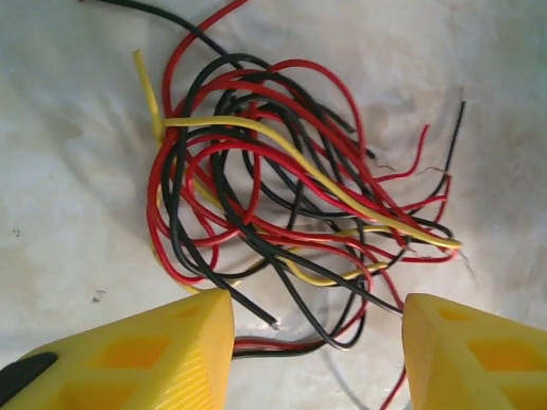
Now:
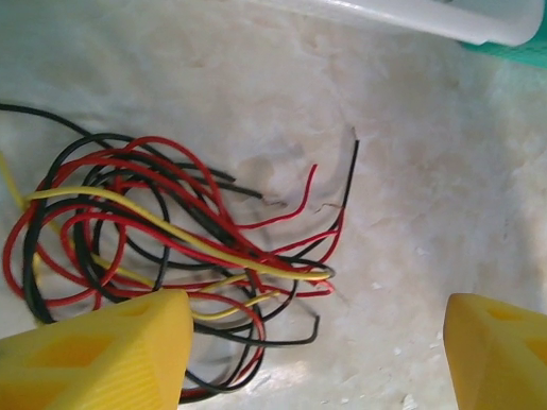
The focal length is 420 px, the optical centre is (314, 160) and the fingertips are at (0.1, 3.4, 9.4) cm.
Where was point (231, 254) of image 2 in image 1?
[362, 205]
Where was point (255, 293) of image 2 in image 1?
[362, 254]
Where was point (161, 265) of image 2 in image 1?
[293, 211]
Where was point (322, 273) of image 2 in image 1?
[450, 240]
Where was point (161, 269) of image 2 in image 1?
[292, 216]
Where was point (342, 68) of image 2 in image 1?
[459, 22]
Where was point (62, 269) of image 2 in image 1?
[201, 206]
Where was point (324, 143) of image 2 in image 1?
[434, 101]
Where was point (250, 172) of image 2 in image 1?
[367, 120]
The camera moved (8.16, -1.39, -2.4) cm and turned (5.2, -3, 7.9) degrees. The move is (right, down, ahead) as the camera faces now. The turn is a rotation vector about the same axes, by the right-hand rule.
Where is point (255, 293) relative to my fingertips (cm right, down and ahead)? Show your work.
In image 1: (362, 254)
Lens distortion: small
With the camera's turn undone = (362, 254) rotated by (-5.2, 3, -7.9) degrees = (401, 286)
Disparity in x = 401 - 255 = 146 px
Pixels from centre = 401 - 314 = 87 px
Depth = (focal length · move right - pixels from centre · move ahead) / disparity = (420 · 8.16 - 87 · (-2.4)) / 146 = (3427.2 - (-208.8)) / 146 = 3636 / 146 = 24.9 cm
Right of the camera = (x - centre x) · depth / focal length = (255 - 314) · 24.9 / 420 = -3.5 cm
Down from the camera = (y - centre y) · depth / focal length = (293 - 160) · 24.9 / 420 = 7.9 cm
Offset = (right, down, depth) - fingertips = (-3.5, 7.9, 24.9) - (0.1, 3.4, 9.4) = (-3.6, 4.5, 15.5) cm
Would closing now pinch that exact spot? no
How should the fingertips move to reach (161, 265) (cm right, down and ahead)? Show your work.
In image 1: (293, 211)
Lens distortion: small
With the camera's turn undone = (293, 211) rotated by (-5.2, 3, -7.9) degrees = (325, 251)
Disparity in x = 325 - 161 = 164 px
Pixels from centre = 325 - 314 = 11 px
Depth = (focal length · move right - pixels from centre · move ahead) / disparity = (420 · 8.16 - 11 · (-2.4)) / 164 = (3427.2 - (-26.4)) / 164 = 3453.6 / 164 = 21.1 cm
Right of the camera = (x - centre x) · depth / focal length = (161 - 314) · 21.1 / 420 = -7.7 cm
Down from the camera = (y - centre y) · depth / focal length = (265 - 160) · 21.1 / 420 = 5.3 cm
Offset = (right, down, depth) - fingertips = (-7.7, 5.3, 21.1) - (0.1, 3.4, 9.4) = (-7.8, 1.9, 11.7) cm
Would closing now pinch that exact spot? no
